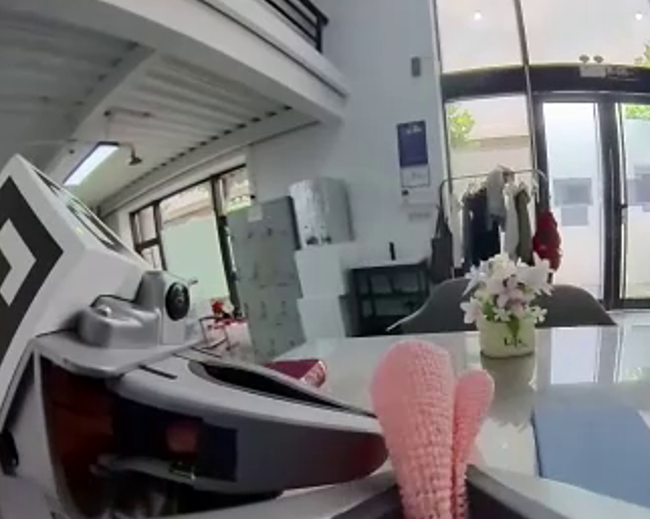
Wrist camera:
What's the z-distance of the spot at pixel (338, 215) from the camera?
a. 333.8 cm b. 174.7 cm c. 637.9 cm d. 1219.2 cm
a

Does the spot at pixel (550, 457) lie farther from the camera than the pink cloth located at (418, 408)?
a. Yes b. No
a

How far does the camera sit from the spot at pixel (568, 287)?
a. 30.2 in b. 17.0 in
a

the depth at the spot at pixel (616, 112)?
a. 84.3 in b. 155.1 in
a

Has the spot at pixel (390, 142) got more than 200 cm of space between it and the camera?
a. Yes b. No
a

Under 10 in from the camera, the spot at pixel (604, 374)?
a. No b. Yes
a

